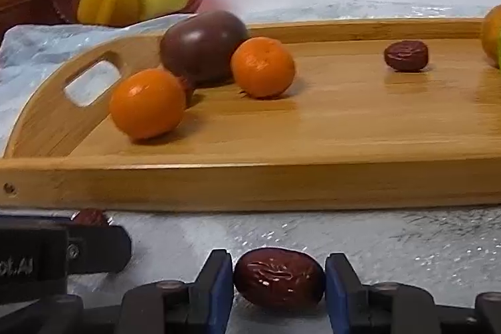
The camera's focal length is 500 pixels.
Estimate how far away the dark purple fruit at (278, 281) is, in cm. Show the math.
Actual size: about 1.8 cm
Endpoints: (276, 308), (281, 248)
Size in pixels = sqrt((281 - 276)^2 + (308 - 248)^2) = 60 px
Distance = focal length * actual size / size in pixels = 500 * 1.8 / 60 = 15.0 cm
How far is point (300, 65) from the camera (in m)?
0.37
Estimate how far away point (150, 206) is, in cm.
21.8
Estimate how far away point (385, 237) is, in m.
0.19
